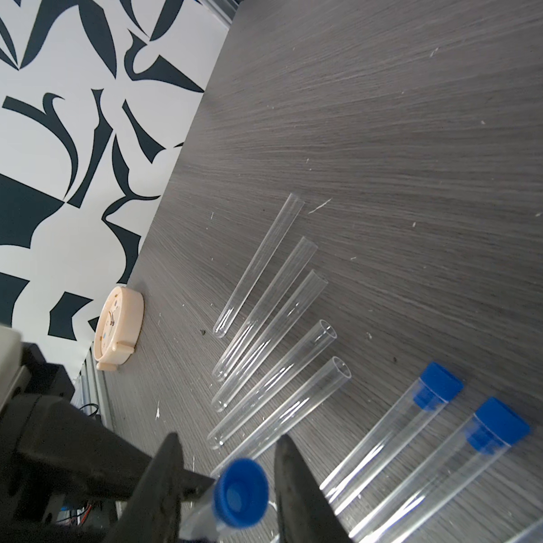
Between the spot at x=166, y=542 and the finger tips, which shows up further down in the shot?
the spot at x=166, y=542
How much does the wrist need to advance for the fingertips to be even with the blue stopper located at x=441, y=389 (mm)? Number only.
47
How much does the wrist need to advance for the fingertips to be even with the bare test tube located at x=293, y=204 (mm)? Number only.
225
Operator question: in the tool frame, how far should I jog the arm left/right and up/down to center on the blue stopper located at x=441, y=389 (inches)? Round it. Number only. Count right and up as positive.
(4, -1)
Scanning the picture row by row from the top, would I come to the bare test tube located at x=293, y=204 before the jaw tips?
yes
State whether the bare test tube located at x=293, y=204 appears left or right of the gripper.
right
